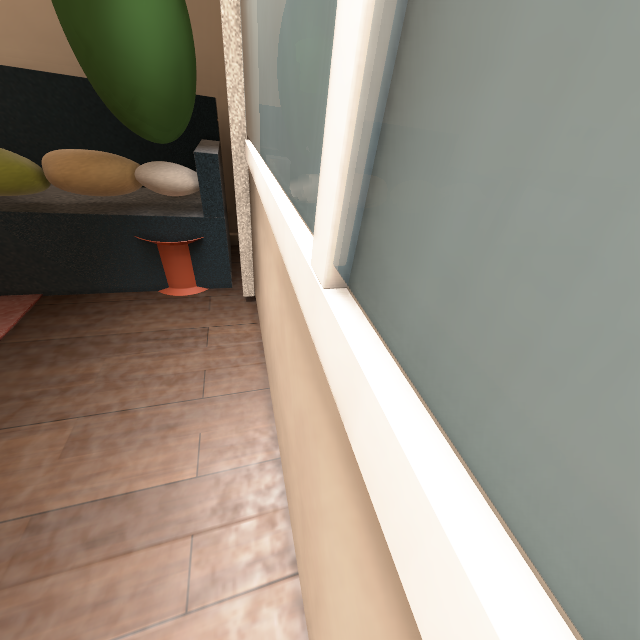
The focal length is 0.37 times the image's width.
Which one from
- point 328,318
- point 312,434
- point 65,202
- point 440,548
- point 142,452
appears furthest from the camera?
point 65,202

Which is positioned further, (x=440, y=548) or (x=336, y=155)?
(x=336, y=155)

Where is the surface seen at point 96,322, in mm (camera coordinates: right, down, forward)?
(-1058, 12, 1223)

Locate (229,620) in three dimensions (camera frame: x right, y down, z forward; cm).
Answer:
(-19.8, 65.6, 56.4)

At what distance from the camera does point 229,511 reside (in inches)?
28.16

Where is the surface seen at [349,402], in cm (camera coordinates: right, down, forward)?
(1.8, 5.1, 16.0)

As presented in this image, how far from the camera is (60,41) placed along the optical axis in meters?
1.299

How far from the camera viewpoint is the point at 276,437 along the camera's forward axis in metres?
0.892

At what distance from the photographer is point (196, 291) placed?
1503mm

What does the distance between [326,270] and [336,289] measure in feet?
0.063

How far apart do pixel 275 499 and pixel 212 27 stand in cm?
225.6

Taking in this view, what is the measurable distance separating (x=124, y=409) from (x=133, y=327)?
46.7 centimetres

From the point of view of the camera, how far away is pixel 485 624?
0.240 ft

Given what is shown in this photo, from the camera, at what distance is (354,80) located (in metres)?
0.123

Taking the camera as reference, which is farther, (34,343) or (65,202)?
(65,202)

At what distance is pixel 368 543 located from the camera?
0.200 m

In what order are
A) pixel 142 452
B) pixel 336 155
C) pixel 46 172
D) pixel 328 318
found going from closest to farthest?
pixel 336 155
pixel 328 318
pixel 142 452
pixel 46 172

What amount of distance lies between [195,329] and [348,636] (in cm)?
121.4

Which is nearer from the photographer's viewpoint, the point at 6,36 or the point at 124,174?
the point at 124,174

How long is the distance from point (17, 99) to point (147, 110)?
0.877m

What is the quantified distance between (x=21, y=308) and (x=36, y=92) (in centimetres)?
103.9

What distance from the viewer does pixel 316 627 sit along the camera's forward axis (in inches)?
17.80

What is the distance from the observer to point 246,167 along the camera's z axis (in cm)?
106.6
